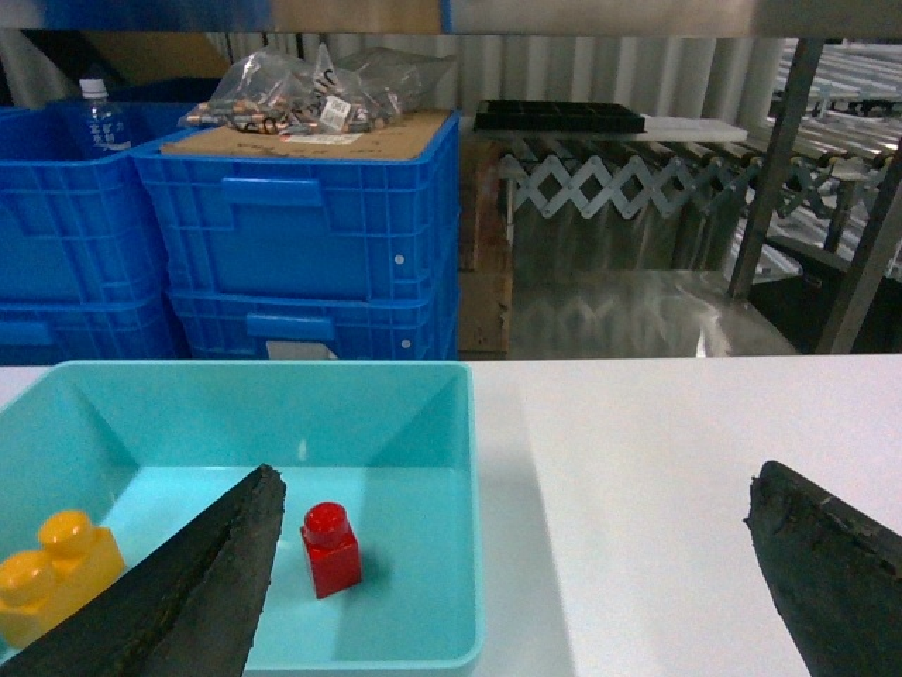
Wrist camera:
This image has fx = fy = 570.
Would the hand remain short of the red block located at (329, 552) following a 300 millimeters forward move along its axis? no
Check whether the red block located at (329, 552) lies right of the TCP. no
